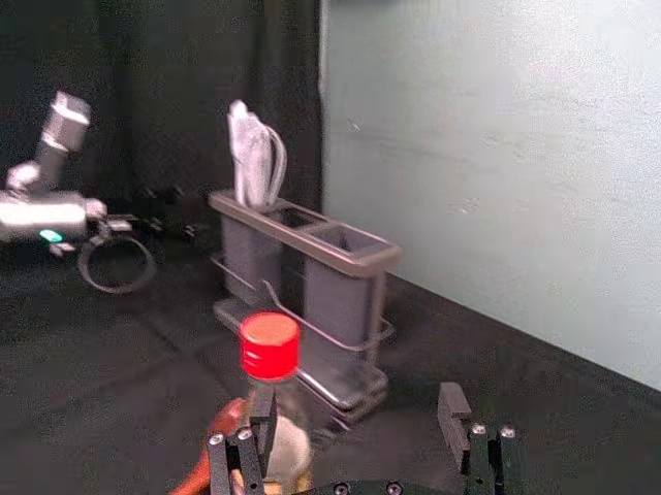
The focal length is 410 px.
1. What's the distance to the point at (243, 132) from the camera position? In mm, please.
Approx. 431 mm
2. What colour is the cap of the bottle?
The cap of the bottle is red.
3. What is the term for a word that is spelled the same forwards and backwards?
Such a word is called a palindrome.
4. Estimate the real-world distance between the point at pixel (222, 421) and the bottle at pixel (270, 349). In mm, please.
Approx. 197 mm
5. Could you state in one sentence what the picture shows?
The picture shows a robot workspace in which a bottle and a compartmented holder stand on a dark surface, with a gripper in the foreground and another robotic arm to the left.
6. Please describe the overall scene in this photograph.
A dark surface holds a grey utensil holder with compartments, one of which contains some pale items, and a capped bottle stands in front of it. Part of a robotic arm is visible on the left, and the dark fingers of a gripper appear at the bottom edge. The background consists of a black curtain and a pale, plain wall or panel.
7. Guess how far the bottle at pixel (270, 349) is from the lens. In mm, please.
Approx. 189 mm
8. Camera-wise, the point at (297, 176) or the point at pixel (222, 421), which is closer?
The point at pixel (222, 421)
